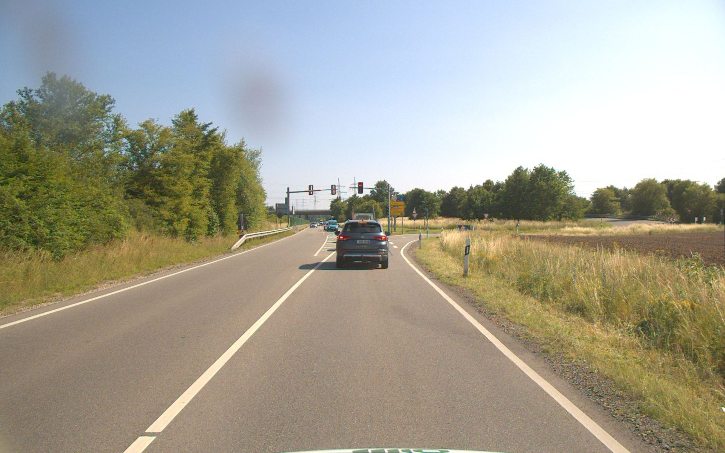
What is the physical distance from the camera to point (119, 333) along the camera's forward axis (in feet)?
27.5

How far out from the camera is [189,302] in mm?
11593

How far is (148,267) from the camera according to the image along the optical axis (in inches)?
785

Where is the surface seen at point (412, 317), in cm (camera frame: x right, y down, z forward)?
(71, 146, 990)

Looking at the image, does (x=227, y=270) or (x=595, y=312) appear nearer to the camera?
(x=595, y=312)

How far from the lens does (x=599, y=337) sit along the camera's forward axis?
8314 mm

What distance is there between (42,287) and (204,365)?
907 cm

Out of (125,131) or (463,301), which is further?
(125,131)

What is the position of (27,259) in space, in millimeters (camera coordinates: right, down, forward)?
(-7711, 796, 13782)

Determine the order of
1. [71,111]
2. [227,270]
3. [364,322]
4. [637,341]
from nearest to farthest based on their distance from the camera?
[637,341]
[364,322]
[227,270]
[71,111]

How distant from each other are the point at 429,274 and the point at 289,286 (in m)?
5.52

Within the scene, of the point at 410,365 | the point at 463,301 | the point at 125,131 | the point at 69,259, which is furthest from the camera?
the point at 125,131

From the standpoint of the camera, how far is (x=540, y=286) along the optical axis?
13300mm

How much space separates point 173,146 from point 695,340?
3224 cm

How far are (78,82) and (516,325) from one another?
25.2m

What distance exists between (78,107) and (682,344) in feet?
94.0

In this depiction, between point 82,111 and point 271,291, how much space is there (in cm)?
1917

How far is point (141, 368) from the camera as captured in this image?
638 cm

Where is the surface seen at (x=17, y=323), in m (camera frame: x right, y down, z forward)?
(-5.23, 1.43, 9.09)

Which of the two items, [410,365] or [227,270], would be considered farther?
[227,270]

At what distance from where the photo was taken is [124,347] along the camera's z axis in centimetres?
738

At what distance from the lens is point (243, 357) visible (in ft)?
22.8

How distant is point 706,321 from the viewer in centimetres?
773
